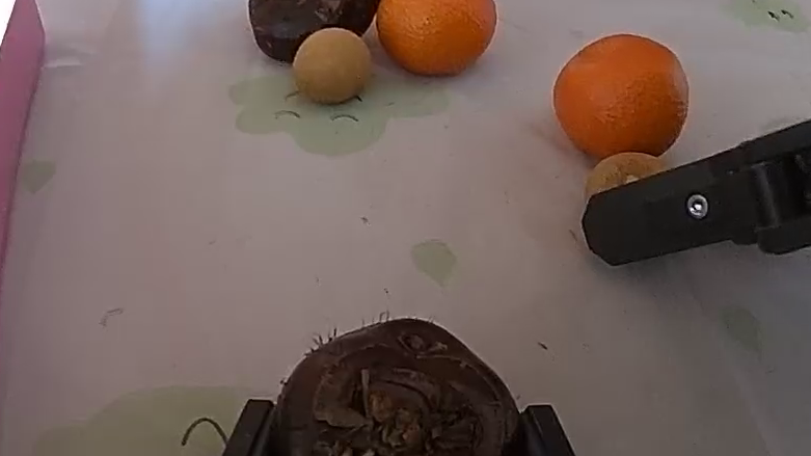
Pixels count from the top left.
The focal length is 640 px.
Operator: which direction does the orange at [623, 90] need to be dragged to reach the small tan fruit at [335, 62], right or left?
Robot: left
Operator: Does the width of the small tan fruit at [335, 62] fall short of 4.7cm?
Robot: Yes.
